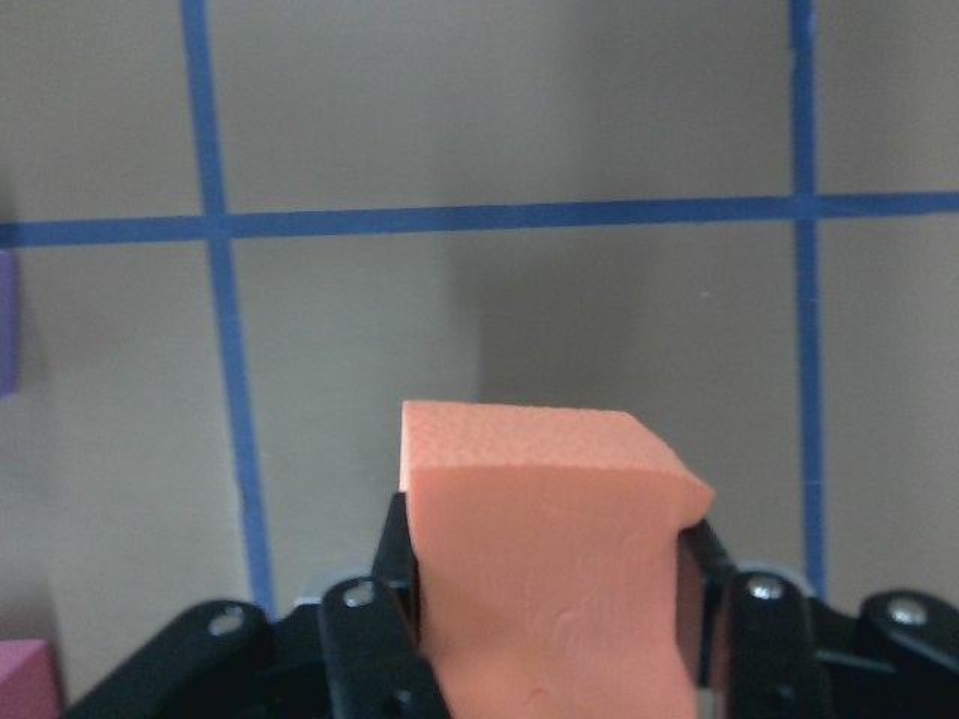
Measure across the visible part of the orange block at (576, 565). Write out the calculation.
True size: about 4.8 cm
Endpoints: (418, 559), (674, 569)
Apparent size = sqrt((674 - 418)^2 + (569 - 559)^2) = 256 px
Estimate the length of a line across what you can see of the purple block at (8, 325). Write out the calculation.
True size: about 5.7 cm
Endpoints: (8, 253), (8, 393)
Apparent size = 393 - 253 = 140 px
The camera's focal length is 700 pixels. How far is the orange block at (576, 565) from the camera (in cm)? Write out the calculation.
Depth = focal length * true size / apparent size = 700 * 4.8 / 256 = 13.1 cm
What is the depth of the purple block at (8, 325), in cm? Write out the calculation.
Depth = focal length * true size / apparent size = 700 * 5.7 / 140 = 28.5 cm
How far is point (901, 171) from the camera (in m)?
0.289
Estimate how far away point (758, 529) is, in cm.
30.7
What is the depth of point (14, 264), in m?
0.283
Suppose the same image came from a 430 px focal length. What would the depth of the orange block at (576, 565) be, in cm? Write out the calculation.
Depth = focal length * true size / apparent size = 430 * 4.8 / 256 = 8.1 cm
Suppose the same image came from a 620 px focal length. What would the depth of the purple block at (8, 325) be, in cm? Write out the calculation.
Depth = focal length * true size / apparent size = 620 * 5.7 / 140 = 25.2 cm
